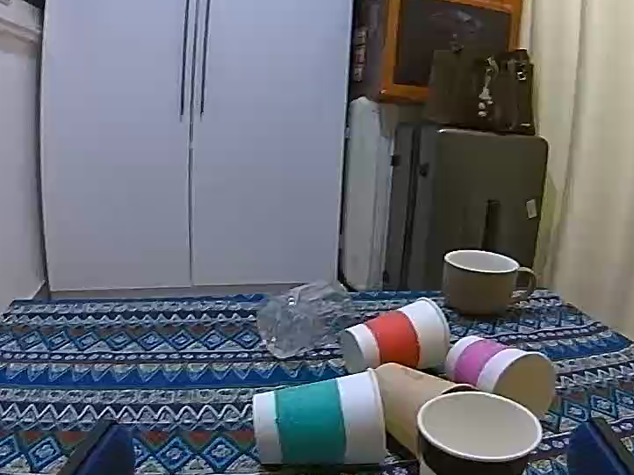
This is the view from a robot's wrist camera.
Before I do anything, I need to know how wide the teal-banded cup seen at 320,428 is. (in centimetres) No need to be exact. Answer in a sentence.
A gripper closing on the teal-banded cup seen at 320,428 needs an opening of about 6 cm.
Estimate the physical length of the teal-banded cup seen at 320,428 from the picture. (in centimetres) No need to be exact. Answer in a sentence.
Tip to tip, the teal-banded cup seen at 320,428 measures about 9 cm.
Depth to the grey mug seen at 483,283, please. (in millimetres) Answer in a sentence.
The grey mug seen at 483,283 appears at a camera distance of 675 mm.
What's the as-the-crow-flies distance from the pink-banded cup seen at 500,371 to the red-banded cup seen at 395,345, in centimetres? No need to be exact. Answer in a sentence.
The straight-line distance between the pink-banded cup seen at 500,371 and the red-banded cup seen at 395,345 is 11 cm.
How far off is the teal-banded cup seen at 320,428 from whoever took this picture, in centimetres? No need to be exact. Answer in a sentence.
The teal-banded cup seen at 320,428 lies at roughly 36 cm from the camera.
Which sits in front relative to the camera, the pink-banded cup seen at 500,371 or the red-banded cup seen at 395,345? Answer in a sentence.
Checking the pink-banded cup seen at 500,371 against the red-banded cup seen at 395,345, the one with less depth is the pink-banded cup.
